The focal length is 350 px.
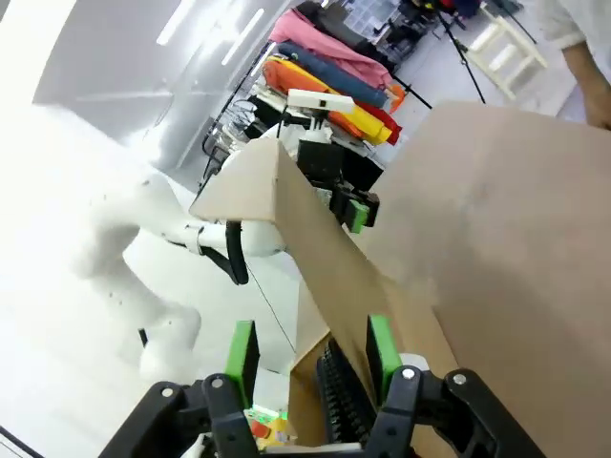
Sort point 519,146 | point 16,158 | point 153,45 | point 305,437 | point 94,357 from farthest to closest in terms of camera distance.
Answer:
point 153,45 > point 94,357 > point 16,158 > point 519,146 > point 305,437

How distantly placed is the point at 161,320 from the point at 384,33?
6.601m

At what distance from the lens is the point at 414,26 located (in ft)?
17.516

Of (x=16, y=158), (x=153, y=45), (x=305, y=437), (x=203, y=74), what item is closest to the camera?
(x=305, y=437)

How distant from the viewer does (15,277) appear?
157.5cm

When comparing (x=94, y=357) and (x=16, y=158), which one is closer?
(x=16, y=158)

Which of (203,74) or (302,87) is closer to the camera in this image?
(302,87)

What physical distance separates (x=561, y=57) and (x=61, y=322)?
3755mm

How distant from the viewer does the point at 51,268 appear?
174.3 centimetres

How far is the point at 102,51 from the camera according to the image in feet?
6.385

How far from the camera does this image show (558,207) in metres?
0.282

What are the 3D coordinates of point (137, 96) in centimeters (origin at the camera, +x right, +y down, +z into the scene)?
(-165.3, -136.8, 295.8)

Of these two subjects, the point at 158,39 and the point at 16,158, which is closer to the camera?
the point at 16,158

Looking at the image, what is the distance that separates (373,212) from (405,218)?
245 millimetres

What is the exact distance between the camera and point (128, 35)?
2.114m

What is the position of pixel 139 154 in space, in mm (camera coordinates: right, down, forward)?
(-2070, -1018, 3917)

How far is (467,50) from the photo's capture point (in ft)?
6.266

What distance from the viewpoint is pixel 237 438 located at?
0.080 metres

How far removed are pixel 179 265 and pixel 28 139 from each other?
49.81 inches

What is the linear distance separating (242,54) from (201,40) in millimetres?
1843

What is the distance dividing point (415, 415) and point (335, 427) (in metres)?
0.180

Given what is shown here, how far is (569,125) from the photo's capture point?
12.15 inches

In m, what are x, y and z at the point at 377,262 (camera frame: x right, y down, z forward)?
(0.123, 0.047, 0.586)
